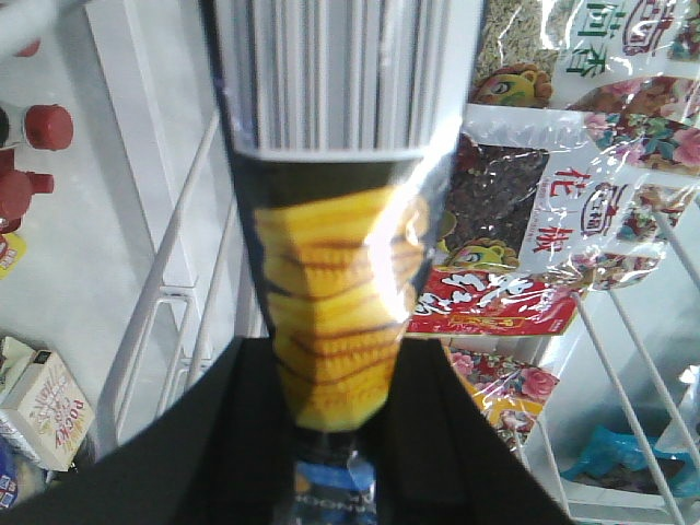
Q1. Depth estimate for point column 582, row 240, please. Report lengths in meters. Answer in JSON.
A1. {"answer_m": 0.376}

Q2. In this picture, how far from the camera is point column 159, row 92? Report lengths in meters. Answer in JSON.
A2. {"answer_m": 0.416}

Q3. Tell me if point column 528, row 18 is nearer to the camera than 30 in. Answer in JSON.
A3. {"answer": true}

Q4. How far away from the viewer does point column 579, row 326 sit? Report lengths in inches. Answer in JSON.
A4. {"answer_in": 21.4}

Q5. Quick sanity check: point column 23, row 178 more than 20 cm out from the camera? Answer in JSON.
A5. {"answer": true}

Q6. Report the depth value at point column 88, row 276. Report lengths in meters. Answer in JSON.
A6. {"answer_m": 0.585}

